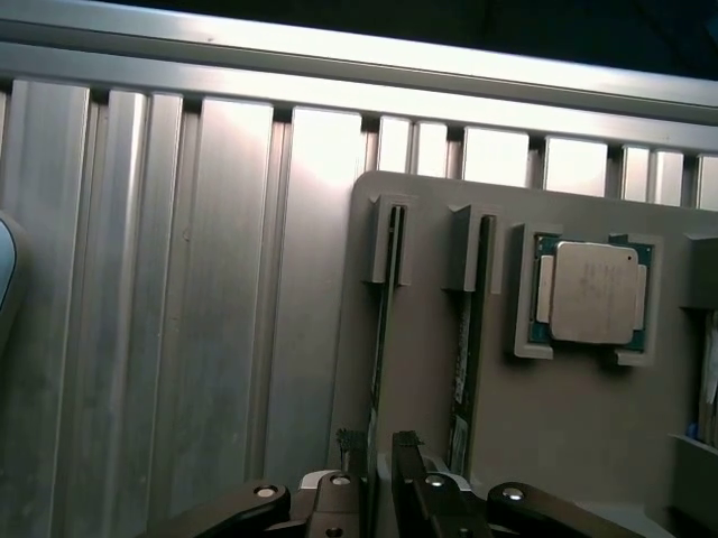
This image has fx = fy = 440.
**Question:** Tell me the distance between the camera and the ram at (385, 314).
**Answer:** approx. 17.6cm

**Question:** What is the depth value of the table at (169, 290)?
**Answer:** approx. 19.3cm

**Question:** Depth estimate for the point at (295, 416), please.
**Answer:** approx. 19.5cm

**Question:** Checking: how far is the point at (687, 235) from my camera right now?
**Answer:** approx. 20.7cm

